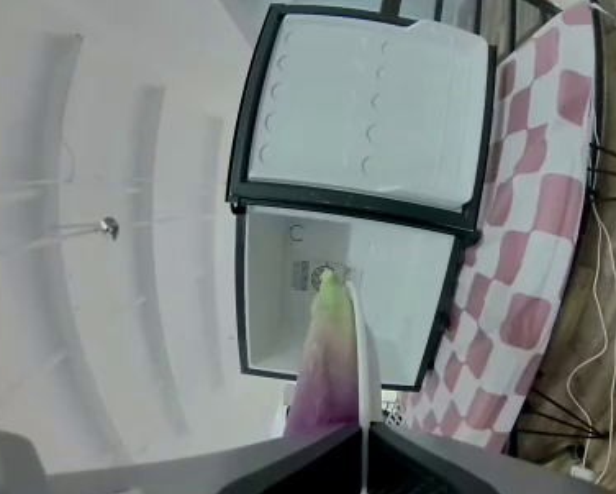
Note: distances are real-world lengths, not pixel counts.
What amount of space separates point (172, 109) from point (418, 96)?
13.047 feet

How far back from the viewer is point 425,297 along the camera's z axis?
548mm

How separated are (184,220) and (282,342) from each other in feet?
12.322

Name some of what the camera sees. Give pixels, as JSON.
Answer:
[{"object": "eggplant", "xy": [323, 375]}, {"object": "plate", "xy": [366, 371]}]

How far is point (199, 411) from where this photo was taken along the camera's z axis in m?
3.537

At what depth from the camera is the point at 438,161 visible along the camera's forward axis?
397 mm

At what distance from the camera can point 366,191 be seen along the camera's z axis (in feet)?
1.405

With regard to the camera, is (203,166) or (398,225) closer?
(398,225)

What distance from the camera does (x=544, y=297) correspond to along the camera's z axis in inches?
9.89

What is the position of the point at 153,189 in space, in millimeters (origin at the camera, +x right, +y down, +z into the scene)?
(-2063, -816, 3273)

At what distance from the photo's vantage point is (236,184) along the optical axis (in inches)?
18.33

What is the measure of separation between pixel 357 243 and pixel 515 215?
16.86 inches

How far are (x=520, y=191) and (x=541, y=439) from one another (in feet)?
3.779

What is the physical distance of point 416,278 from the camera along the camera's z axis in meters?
0.627

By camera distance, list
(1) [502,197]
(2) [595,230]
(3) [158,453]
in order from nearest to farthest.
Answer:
1. (1) [502,197]
2. (2) [595,230]
3. (3) [158,453]

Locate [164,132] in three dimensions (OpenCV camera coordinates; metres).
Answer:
(-1.964, -1.592, 3.291)

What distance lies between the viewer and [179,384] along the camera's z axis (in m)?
3.578

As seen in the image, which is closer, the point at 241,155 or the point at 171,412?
the point at 241,155
